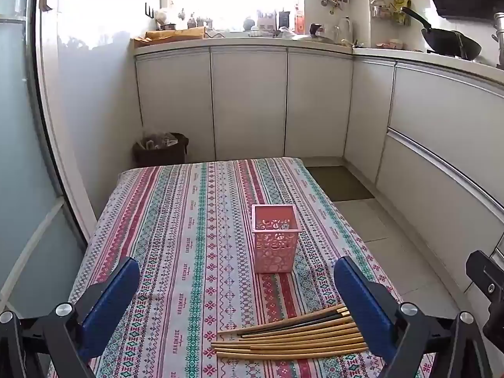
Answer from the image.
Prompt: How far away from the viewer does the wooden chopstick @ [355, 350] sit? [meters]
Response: 0.265 m

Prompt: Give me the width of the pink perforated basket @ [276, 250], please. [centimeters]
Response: 7.1 cm

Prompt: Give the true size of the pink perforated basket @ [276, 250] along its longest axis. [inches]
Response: 4.9 in

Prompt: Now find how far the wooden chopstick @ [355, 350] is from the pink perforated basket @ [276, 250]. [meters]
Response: 0.213 m

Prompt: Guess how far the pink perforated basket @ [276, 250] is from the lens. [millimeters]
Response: 389 mm

